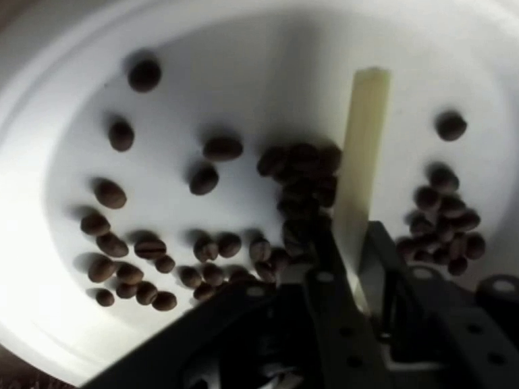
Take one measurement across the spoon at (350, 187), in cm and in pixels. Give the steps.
Physical size: about 1.0 cm
Edges: (337, 186), (372, 190)
Apparent size = sqrt((372 - 337)^2 + (190 - 186)^2) = 35 px
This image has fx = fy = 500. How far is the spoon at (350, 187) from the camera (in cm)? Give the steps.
Depth = focal length * physical size / apparent size = 500 * 1.0 / 35 = 14.3 cm
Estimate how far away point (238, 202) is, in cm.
16.7
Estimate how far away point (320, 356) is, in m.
0.091
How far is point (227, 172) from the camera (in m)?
0.159
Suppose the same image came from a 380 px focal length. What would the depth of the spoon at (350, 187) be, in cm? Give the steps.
Depth = focal length * physical size / apparent size = 380 * 1.0 / 35 = 10.9 cm
